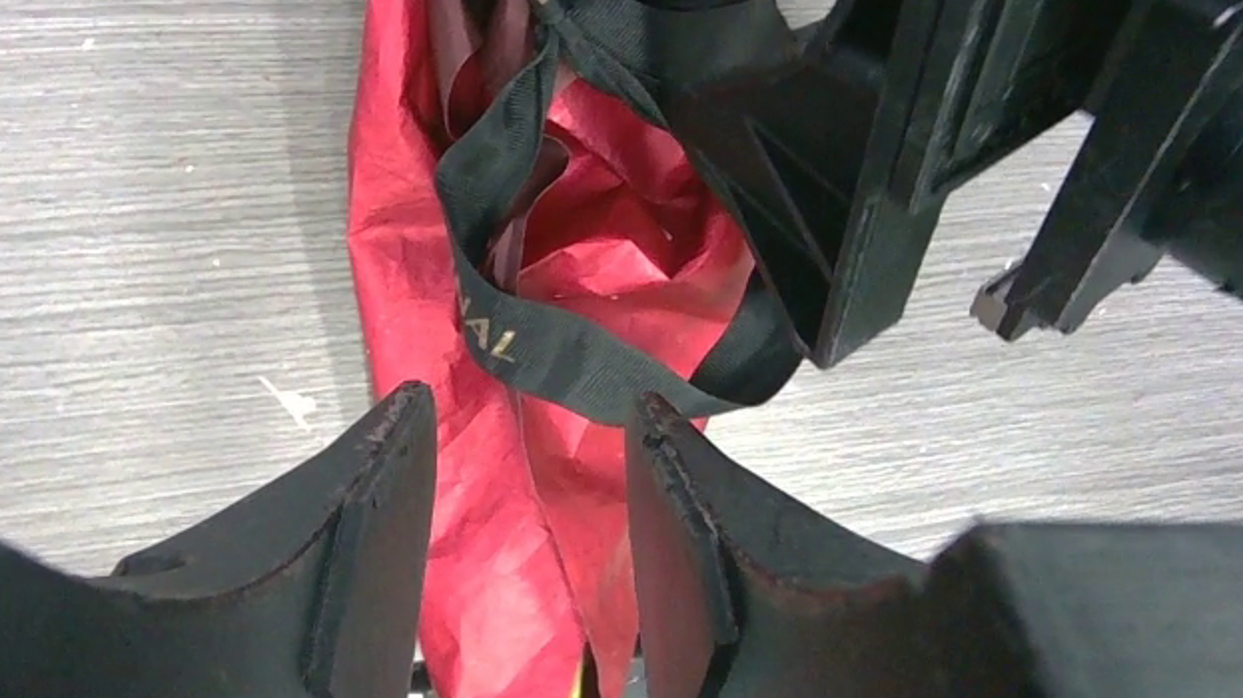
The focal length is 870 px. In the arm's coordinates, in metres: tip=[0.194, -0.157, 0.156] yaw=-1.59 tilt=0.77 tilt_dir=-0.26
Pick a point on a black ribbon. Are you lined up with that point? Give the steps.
Black ribbon: at (649, 36)
Spot straight below the gripper: (474, 346)
Error right in the picture: about 0.045 m
Error up in the picture: about 0.074 m
Picture right, in the arm's axes = (cos(yaw), sin(yaw)) = (cos(-1.59), sin(-1.59)) = (-0.019, -1.000)
Picture up, in the arm's axes = (-sin(yaw), cos(yaw)) = (1.000, -0.019)
Move = error right * picture right + error up * picture up = 0.045 * (-0.019, -1.000) + 0.074 * (1.000, -0.019) = (0.073, -0.046) m
Goal = tip + move = (0.194, -0.157) + (0.073, -0.046) = (0.267, -0.203) m
Distance to move = sqrt(0.073^2 + (-0.046)^2) = 0.086 m
Lined up (within 0.02 m)? 0.086 >= 0.02, so no
